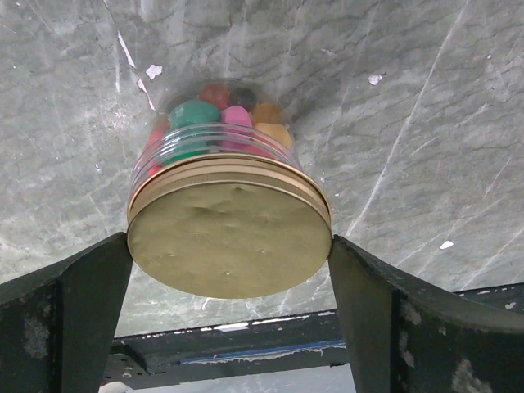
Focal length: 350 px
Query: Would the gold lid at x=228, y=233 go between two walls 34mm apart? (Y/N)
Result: N
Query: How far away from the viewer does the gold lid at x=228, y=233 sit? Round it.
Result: That's 13cm.
